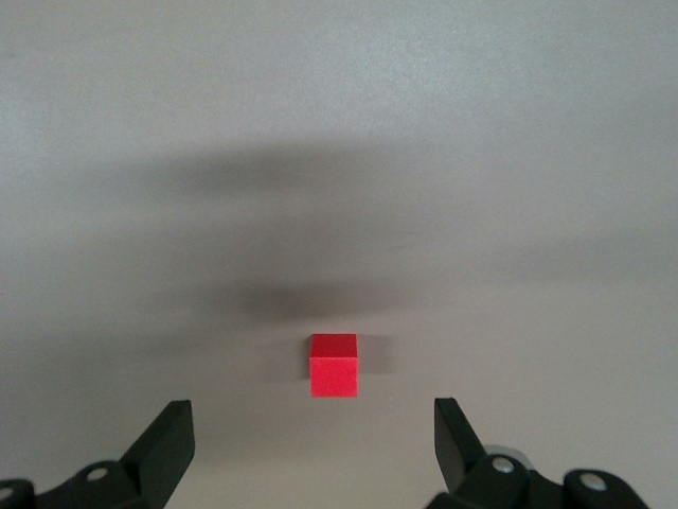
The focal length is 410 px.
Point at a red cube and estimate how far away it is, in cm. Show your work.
Pixel: (333, 366)
Endpoints: (333, 334), (333, 397)
Size in the image = 397 − 334 = 63 px
Actual size ≈ 4.6 cm
Distance = focal length × actual size / size in the image = 410 × 4.6 / 63 = 29.9 cm
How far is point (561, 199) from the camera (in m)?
0.293
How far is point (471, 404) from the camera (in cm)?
34.9
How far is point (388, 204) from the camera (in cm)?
29.4
